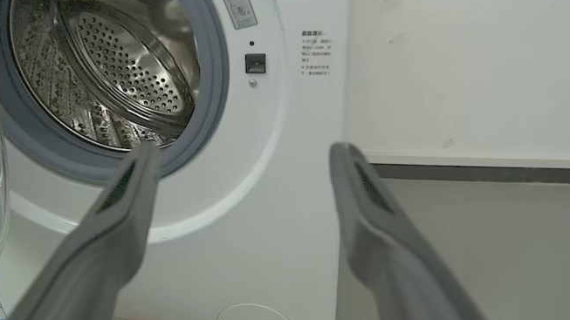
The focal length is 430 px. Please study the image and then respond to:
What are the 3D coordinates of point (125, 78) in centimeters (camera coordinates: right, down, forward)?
(-34.0, -17.4, 87.6)

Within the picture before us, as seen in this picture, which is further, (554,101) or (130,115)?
(554,101)

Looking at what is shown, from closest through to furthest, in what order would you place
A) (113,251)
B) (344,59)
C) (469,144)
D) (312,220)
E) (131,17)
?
1. (113,251)
2. (344,59)
3. (312,220)
4. (131,17)
5. (469,144)

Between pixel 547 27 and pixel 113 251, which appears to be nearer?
pixel 113 251

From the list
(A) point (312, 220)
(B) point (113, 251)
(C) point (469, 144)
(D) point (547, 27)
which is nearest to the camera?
(B) point (113, 251)

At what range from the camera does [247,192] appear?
519 mm

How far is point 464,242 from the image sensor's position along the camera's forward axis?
955mm

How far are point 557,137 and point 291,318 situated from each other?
0.847 m

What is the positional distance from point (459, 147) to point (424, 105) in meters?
0.149

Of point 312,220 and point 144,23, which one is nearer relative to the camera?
point 312,220

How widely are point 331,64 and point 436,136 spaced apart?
760 millimetres

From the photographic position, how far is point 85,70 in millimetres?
865

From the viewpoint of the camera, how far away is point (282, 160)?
0.494 m

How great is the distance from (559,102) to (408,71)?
0.350 metres

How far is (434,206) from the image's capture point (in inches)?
42.10

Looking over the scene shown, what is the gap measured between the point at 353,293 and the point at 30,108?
0.633 m

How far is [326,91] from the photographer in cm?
44.9

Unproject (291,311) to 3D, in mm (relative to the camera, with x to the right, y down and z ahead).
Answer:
(8, 209, 612)

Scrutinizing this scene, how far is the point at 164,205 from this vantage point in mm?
562

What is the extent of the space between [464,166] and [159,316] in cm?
84.7

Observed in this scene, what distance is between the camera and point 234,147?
51.2 centimetres

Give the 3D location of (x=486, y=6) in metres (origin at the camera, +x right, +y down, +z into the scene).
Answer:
(0.435, -0.335, 0.960)

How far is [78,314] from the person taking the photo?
70 mm
